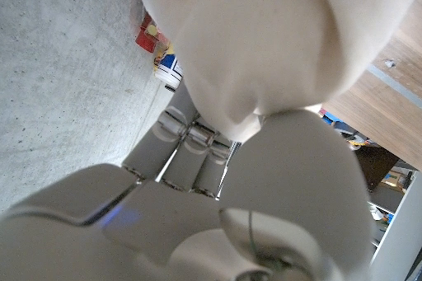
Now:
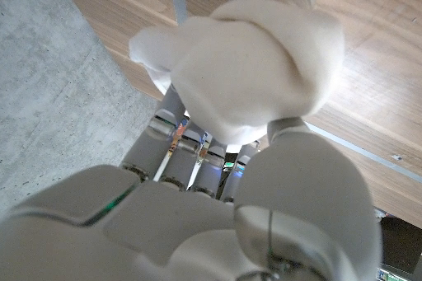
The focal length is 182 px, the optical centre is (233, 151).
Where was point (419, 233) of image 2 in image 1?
[390, 159]
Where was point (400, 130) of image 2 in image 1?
[402, 20]
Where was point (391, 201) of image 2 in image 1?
[373, 123]
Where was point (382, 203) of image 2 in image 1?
[363, 126]
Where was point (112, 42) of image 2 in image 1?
out of view
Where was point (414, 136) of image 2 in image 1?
[415, 29]
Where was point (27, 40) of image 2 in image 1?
out of view
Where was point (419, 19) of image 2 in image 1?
out of view
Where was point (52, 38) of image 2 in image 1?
out of view
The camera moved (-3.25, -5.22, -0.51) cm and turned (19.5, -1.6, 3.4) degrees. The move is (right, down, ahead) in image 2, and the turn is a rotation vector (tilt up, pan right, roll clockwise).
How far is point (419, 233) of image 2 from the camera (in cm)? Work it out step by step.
Same point in image 1: (390, 159)
Lens distortion: small, but non-square pixels can throw off triangulation
Estimated depth ≈ 72.1 cm
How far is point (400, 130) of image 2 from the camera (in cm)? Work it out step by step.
Same point in image 1: (402, 20)
Lens distortion: small, but non-square pixels can throw off triangulation
Estimated depth ≈ 27.0 cm
